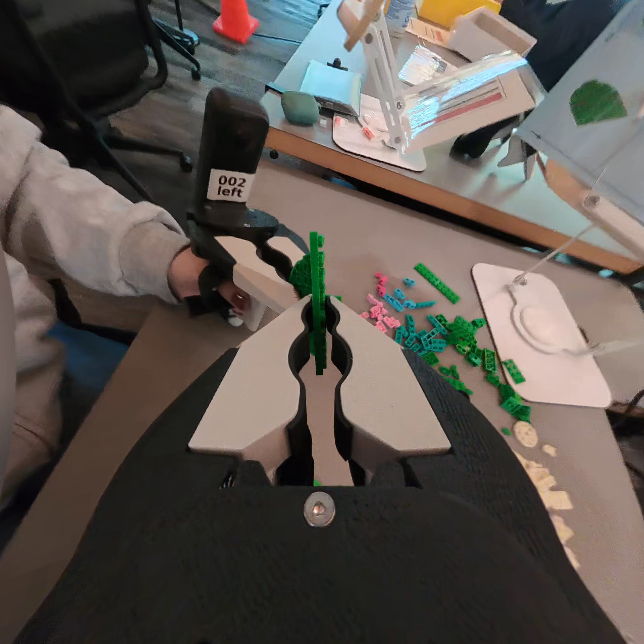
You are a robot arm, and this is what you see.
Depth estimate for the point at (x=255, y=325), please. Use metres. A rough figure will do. It's roughly 0.21 metres from the lens.
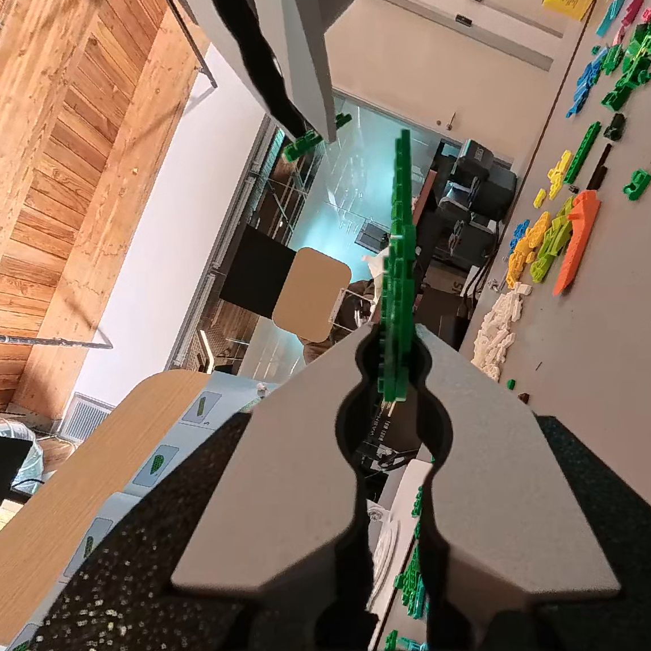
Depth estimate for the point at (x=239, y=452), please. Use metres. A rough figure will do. It's roughly 0.09 metres from the lens.
